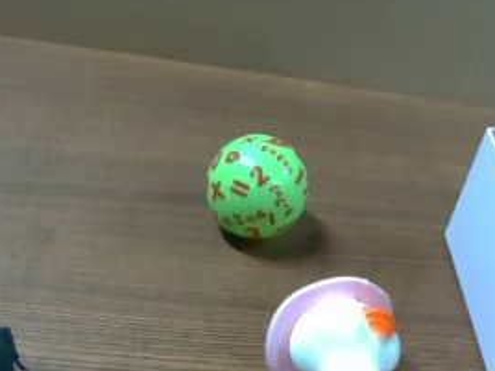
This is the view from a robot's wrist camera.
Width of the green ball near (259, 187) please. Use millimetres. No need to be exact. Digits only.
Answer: 59
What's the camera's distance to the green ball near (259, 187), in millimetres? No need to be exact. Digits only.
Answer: 353
